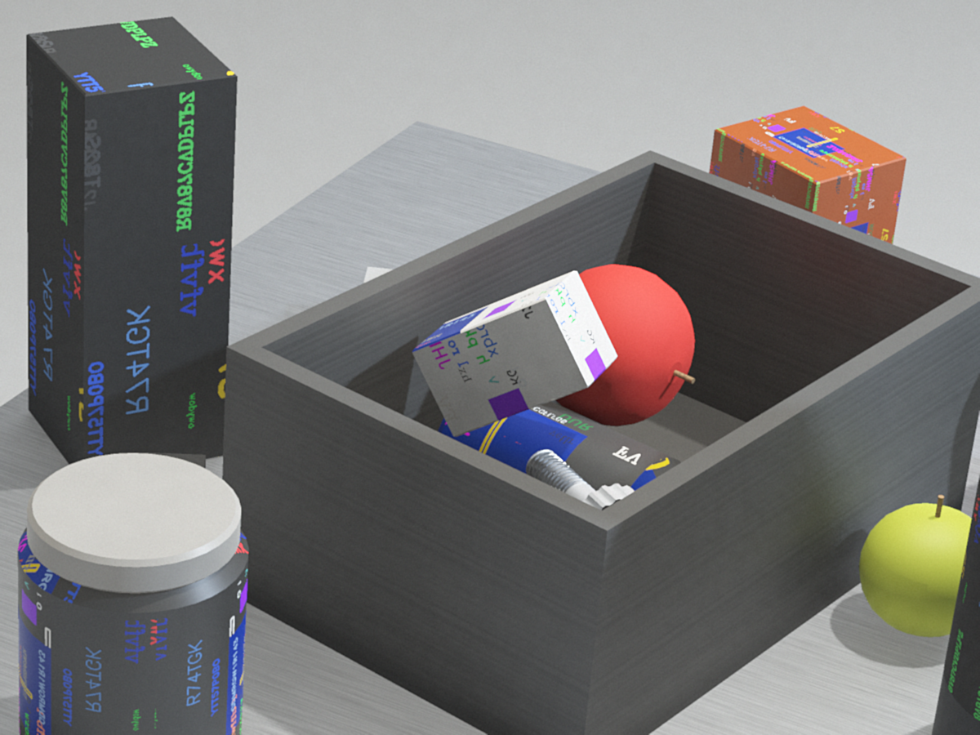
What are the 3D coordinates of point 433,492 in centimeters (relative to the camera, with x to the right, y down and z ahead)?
(-2.3, 5.0, 110.3)

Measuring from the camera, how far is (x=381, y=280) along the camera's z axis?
1.218m

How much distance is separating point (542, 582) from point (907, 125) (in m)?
2.592

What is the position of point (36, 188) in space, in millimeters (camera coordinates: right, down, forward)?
(-208, -82, 1264)

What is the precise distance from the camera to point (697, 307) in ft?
4.481

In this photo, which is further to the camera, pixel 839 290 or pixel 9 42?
pixel 9 42

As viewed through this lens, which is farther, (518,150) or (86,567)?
(518,150)

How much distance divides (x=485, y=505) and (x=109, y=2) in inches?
109.13

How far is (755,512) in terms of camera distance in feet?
3.749

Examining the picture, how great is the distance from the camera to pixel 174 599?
103.2 centimetres

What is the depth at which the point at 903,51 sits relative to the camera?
381.5 cm

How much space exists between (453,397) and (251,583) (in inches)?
4.70

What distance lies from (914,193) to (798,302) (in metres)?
2.116

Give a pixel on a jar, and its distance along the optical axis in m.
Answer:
[131,601], 1.028 m

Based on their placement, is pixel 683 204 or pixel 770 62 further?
pixel 770 62

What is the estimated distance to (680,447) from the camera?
134.4cm

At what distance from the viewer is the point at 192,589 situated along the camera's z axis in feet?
3.402

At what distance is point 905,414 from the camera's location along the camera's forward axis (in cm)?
122.5
